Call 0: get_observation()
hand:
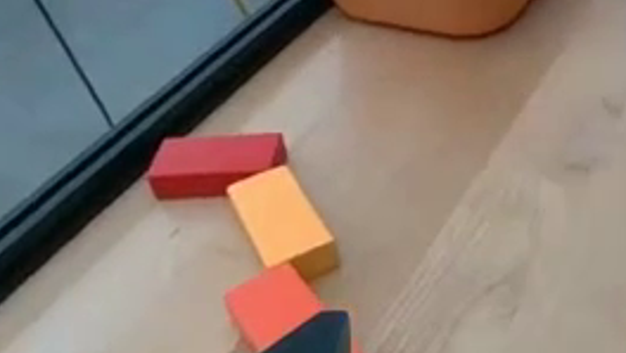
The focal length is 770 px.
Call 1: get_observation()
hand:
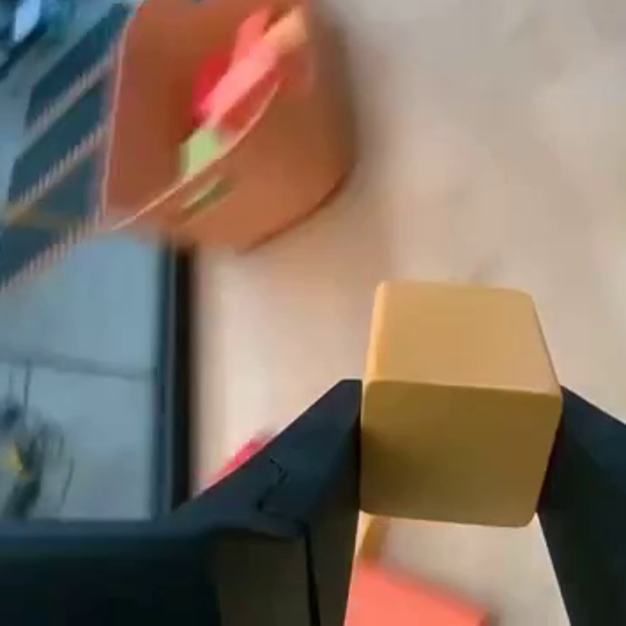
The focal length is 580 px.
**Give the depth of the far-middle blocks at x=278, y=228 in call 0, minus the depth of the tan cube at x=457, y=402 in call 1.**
0.240 m

